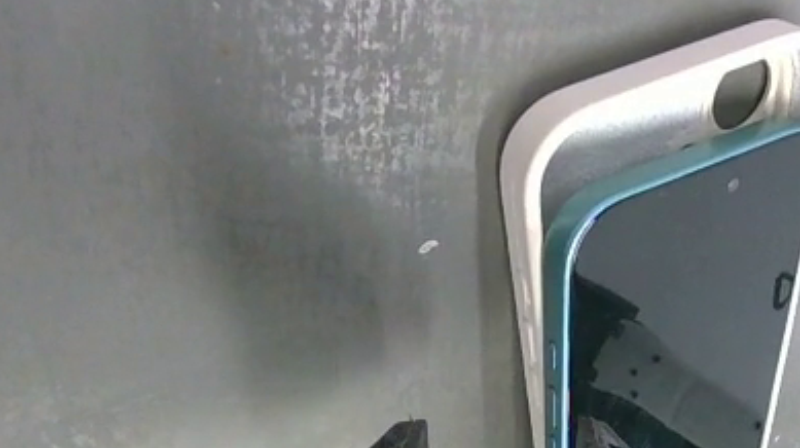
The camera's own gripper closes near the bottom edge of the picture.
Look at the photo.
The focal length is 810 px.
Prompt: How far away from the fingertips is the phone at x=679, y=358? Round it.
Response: 6 centimetres

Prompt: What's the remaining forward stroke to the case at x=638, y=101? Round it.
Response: 5 centimetres

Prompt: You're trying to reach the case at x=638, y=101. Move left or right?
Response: right

